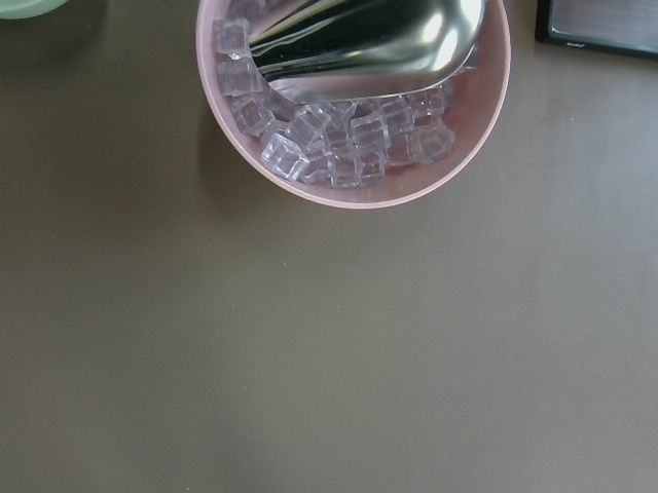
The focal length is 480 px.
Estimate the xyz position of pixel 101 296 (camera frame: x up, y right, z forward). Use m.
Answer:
(-0.040, -0.176, 0.366)

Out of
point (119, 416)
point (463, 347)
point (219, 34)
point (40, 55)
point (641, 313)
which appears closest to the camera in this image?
point (219, 34)

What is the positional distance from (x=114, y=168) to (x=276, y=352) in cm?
19.2

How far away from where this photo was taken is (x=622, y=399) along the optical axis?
0.453m

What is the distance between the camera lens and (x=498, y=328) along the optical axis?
425 mm

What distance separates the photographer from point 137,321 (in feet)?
1.220

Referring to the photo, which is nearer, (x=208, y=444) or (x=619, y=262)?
(x=208, y=444)

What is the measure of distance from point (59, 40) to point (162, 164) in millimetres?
115

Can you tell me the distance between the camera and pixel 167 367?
0.378m

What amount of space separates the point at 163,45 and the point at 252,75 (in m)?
0.098

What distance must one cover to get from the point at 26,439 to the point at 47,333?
8.4cm

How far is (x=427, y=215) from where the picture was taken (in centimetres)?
40.7

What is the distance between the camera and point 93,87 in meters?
0.355

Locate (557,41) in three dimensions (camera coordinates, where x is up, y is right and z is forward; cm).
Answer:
(17.6, 19.7, 41.1)

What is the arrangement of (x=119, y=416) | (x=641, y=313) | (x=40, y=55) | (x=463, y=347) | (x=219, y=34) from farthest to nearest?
1. (x=641, y=313)
2. (x=463, y=347)
3. (x=119, y=416)
4. (x=40, y=55)
5. (x=219, y=34)

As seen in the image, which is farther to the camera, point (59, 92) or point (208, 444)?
point (208, 444)

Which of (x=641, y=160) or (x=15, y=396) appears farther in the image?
(x=641, y=160)

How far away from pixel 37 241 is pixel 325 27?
0.857 feet

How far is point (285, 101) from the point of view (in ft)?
1.058

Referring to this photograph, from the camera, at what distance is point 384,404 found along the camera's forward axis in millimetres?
412

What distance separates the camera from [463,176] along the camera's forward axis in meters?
0.410

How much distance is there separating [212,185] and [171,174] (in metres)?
0.032

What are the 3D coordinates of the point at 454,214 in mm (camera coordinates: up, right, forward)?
(27, 108, 411)
